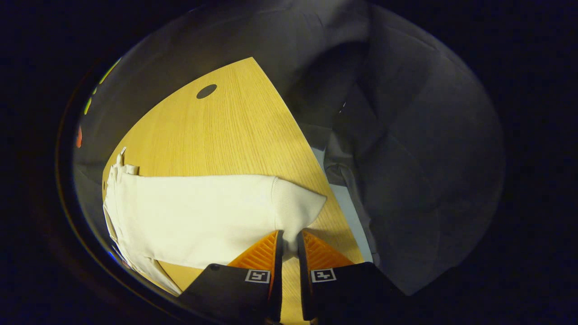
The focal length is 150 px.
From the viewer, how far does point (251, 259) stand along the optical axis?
0.270ft

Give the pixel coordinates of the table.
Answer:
(235,131)

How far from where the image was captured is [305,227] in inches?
5.65

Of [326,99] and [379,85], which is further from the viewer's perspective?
[326,99]

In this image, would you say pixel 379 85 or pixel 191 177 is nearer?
pixel 191 177

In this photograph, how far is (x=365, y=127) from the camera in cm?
46.4

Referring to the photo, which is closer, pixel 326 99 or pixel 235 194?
pixel 235 194

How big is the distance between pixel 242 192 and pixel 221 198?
30 mm

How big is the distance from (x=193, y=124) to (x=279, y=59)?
0.333 metres

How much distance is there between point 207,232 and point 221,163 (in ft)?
0.356

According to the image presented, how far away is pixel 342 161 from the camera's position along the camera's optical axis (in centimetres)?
77.5

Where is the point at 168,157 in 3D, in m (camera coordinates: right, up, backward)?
(-0.234, 0.019, -0.206)

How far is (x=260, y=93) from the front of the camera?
0.234m

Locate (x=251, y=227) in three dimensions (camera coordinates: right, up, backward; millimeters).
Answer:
(-43, -79, -147)

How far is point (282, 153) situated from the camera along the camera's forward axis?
18.1 centimetres

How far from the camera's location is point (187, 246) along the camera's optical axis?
0.134m

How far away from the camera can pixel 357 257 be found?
0.396 feet

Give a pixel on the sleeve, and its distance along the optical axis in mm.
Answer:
(203,217), 154 mm

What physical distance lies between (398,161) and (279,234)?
1.374 feet
